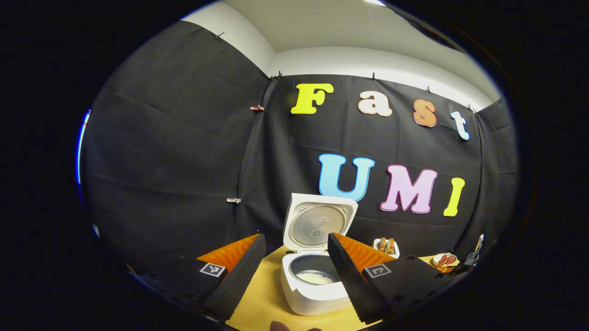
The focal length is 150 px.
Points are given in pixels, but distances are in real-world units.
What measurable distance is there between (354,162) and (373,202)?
0.291 metres

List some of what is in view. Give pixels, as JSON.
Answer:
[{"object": "rice cooker", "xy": [315, 284]}]

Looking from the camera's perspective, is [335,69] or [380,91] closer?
[380,91]

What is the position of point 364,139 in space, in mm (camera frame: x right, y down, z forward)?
(420, -189, 815)

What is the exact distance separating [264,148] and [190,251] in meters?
0.932

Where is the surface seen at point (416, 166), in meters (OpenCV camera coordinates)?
(0.745, -0.004, 0.680)

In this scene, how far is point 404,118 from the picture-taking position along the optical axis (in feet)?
2.404

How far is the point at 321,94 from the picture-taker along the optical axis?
95.2 cm

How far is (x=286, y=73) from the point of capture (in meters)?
1.094

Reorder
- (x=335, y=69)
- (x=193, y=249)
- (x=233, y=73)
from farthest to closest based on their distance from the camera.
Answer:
(x=335, y=69), (x=233, y=73), (x=193, y=249)

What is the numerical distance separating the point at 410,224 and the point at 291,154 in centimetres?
92.0

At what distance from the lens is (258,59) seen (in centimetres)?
106.2

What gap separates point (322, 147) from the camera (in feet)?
2.908

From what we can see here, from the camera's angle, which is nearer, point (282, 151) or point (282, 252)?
point (282, 252)

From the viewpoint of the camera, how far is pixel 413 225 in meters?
0.604

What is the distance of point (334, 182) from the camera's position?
827mm

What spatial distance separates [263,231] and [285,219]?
0.610 metres

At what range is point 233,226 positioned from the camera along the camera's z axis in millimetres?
909
